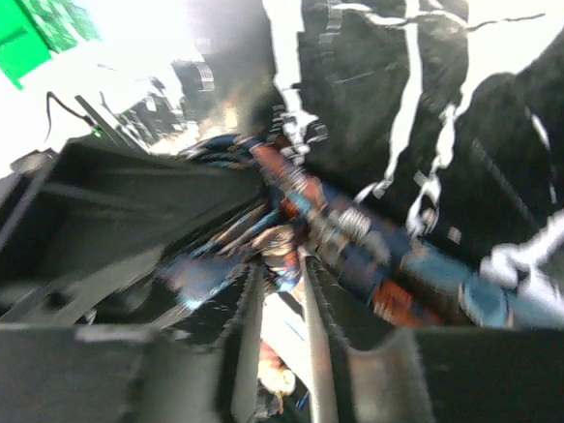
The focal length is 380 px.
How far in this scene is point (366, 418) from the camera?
0.062m

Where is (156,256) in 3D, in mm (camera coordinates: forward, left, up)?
(132, 44, -15)

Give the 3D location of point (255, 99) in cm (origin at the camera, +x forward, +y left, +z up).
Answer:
(12.2, 0.8, 3.6)

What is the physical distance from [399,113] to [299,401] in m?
0.972

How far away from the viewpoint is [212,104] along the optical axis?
156mm

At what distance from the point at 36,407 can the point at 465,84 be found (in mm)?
68

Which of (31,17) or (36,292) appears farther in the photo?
(31,17)

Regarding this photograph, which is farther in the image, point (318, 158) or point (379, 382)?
point (318, 158)

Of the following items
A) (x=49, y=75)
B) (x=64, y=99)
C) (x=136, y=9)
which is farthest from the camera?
(x=64, y=99)

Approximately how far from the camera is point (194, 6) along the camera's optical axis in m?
0.113

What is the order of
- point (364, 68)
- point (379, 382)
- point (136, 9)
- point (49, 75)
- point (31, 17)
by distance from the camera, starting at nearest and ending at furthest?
point (379, 382) → point (364, 68) → point (136, 9) → point (31, 17) → point (49, 75)

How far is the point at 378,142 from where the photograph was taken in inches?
3.44

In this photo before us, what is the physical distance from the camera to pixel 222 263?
13.9 centimetres

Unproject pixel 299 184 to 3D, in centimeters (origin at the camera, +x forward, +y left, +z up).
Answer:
(12.8, -0.6, 0.9)

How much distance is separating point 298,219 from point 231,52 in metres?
0.061

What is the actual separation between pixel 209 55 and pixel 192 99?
0.047 meters

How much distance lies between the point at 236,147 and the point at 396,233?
0.075m

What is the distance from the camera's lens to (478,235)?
81mm

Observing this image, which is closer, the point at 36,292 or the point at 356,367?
the point at 356,367

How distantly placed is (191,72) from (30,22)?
0.418 meters

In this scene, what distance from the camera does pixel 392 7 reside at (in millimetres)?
61

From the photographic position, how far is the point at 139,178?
14.8 cm

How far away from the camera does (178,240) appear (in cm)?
13.3
